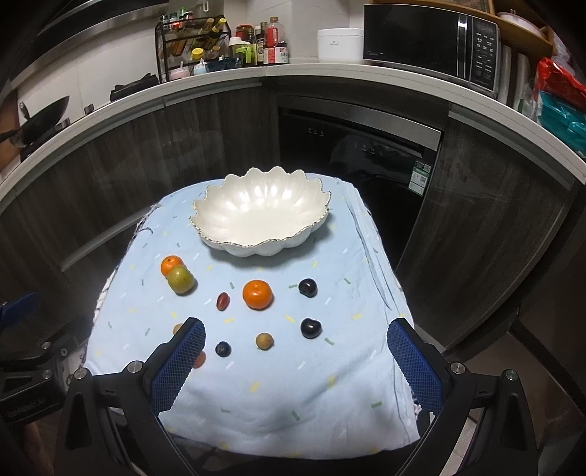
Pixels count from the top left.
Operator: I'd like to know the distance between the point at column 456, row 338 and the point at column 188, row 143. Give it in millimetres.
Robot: roughly 1099 millimetres
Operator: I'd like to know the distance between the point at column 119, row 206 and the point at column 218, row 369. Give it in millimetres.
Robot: roughly 647 millimetres
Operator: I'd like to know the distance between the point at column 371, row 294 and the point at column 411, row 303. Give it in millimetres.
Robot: roughly 454 millimetres
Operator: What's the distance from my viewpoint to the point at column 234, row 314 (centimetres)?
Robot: roughly 33.2 centimetres
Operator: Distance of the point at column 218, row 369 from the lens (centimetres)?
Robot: roughly 26.6 centimetres
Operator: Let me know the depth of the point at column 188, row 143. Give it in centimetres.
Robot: roughly 62.9 centimetres
